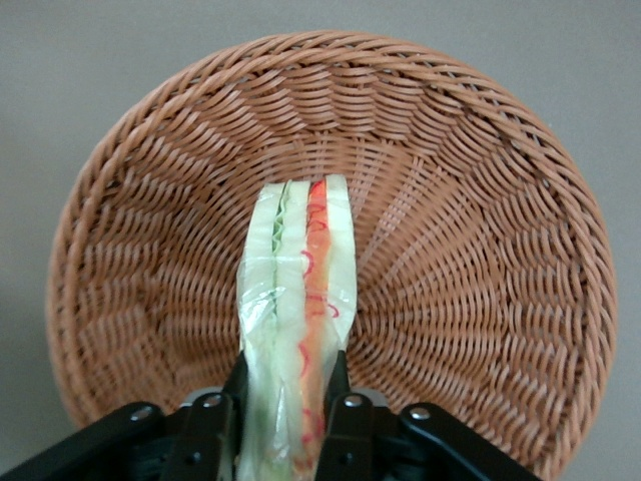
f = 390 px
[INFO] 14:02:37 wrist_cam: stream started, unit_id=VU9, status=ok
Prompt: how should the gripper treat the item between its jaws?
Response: Use a light grip, since it's soft and would squash easily.

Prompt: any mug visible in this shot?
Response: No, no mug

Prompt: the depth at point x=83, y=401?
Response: roughly 21.0 centimeters

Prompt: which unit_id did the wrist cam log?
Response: VU9

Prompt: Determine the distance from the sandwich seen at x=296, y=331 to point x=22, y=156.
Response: roughly 23.0 centimeters

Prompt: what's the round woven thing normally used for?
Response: It's normally used for holding or carrying things like food or household items.

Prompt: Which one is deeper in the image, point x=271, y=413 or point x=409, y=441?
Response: point x=271, y=413

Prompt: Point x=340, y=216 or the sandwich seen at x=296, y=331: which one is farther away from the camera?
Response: point x=340, y=216

